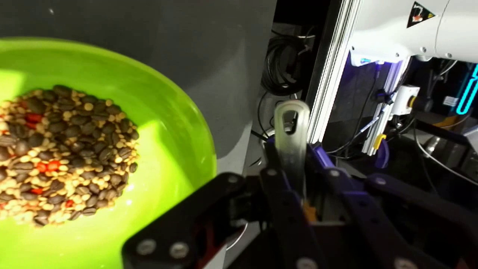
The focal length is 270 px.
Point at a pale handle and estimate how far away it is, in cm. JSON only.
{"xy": [289, 138], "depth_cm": 15.4}
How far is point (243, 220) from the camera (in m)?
0.122
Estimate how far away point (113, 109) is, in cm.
20.9
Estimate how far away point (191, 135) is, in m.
0.201
